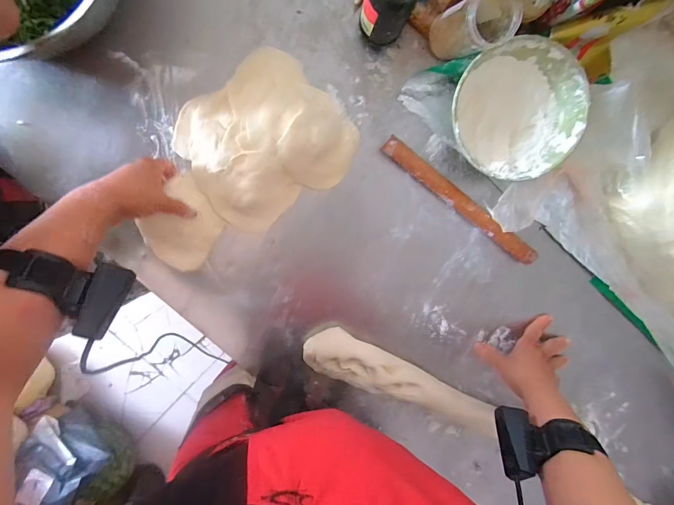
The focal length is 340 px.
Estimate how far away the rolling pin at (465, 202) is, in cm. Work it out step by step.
Edge pixels: (386, 142), (533, 262)
Physical size ~ 27.7 cm
Size in pixels = sqrt((533 - 386)**2 + (262 - 142)**2) = 190 px
Depth = focal length * physical size / size in pixels = 340 * 27.7 / 190 = 49.6 cm
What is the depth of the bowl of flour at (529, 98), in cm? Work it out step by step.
Edge pixels: (520, 35), (520, 181)
Physical size ~ 19.8 cm
Size in pixels = 181 - 35 = 146 px
Depth = focal length * physical size / size in pixels = 340 * 19.8 / 146 = 46.1 cm
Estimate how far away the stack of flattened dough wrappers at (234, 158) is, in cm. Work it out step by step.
Edge pixels: (144, 241), (334, 97)
Physical size ~ 32.3 cm
Size in pixels = sqrt((334 - 144)**2 + (241 - 97)**2) = 238 px
Depth = focal length * physical size / size in pixels = 340 * 32.3 / 238 = 46.1 cm
